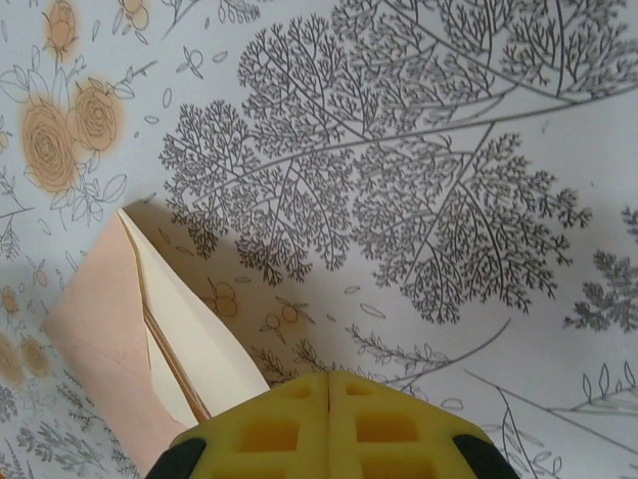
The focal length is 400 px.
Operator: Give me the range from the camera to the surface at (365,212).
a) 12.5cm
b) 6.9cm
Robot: a) 12.5cm
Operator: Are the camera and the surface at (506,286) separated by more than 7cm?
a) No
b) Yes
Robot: b) Yes
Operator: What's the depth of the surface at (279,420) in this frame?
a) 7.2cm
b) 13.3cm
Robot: a) 7.2cm
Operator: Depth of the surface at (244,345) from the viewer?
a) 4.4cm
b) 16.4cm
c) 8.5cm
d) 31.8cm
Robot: b) 16.4cm
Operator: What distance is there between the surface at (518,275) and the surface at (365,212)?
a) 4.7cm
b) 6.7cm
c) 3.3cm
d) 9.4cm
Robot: a) 4.7cm
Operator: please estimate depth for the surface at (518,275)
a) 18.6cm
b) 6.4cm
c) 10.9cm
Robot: c) 10.9cm
